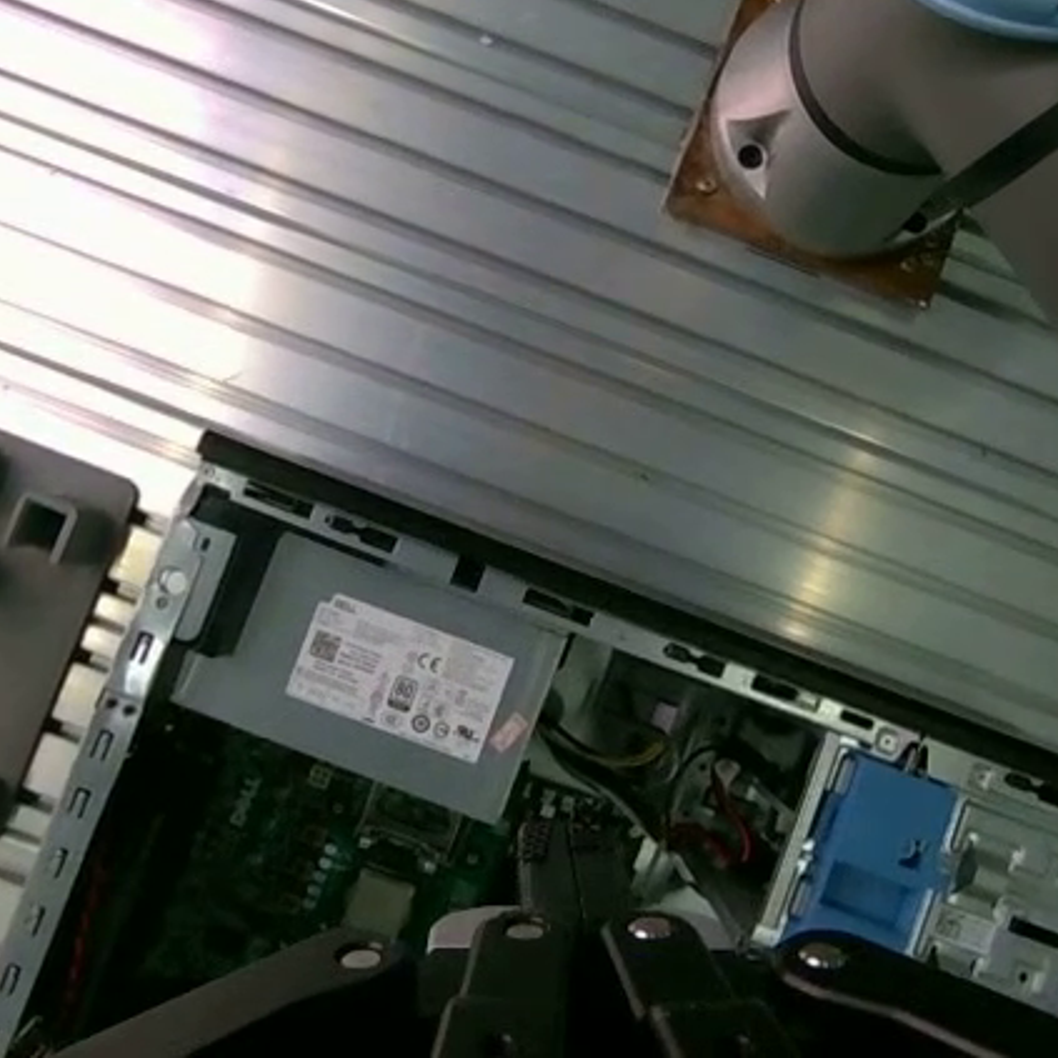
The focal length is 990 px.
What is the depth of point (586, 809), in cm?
52.1
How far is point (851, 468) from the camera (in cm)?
55.3
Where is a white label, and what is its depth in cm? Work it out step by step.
Location: (413, 681)
Opposite edges: (305, 641), (495, 712)
Size in the image = √((495 - 305)² + (712 - 641)²) = 203 px
Actual size ≈ 7.8 cm
Depth = focal length × actual size / size in the image = 990 × 7.8 / 203 = 38.0 cm
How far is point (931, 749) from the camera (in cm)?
37.3
